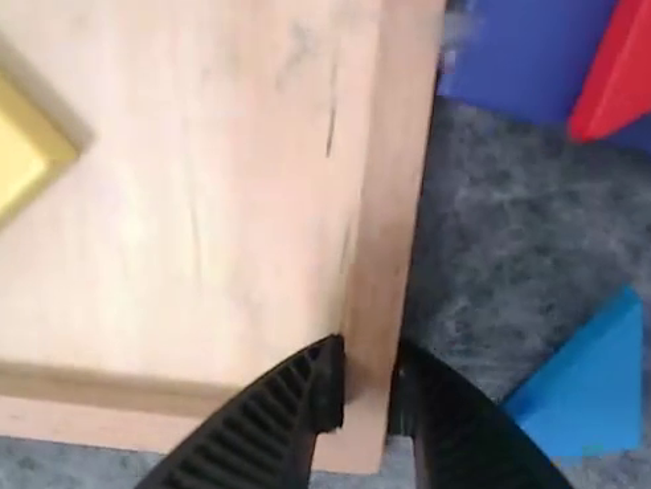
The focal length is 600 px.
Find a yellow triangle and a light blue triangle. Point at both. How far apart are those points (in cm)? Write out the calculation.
Yellow triangle: pixel (1, 146), depth: about 11.2 cm
Light blue triangle: pixel (582, 378), depth: about 11.8 cm
Offset in the image plane: about 11.9 cm
Depth offset = 11.8 - 11.2 = 0.6 cm
Distance = sqrt(offset in the image plane^2 + depth offset^2) = sqrt(11.9^2 + 0.6^2) = 11.9 cm
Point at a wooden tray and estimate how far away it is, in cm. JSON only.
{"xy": [396, 146], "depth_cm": 10.8}
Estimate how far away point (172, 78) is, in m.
0.12
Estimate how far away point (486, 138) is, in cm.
10.9
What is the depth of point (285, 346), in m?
0.13
